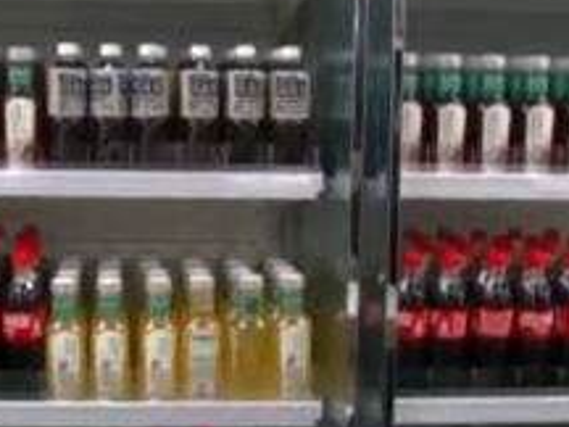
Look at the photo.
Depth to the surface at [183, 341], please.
1379mm.
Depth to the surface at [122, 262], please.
1494mm.
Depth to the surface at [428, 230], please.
1719mm.
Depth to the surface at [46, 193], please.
1308mm.
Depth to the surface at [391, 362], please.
1333mm.
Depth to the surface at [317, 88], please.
1440mm.
